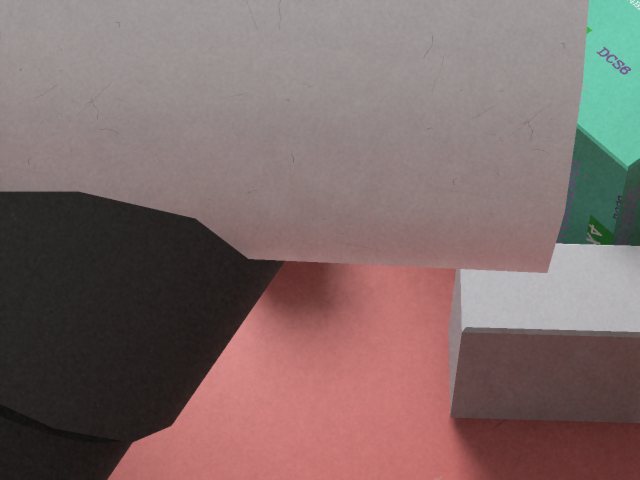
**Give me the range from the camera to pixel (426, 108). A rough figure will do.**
11 inches

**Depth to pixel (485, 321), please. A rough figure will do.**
24 inches

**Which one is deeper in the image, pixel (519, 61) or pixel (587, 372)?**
pixel (587, 372)

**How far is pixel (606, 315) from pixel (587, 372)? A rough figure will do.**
1 inch

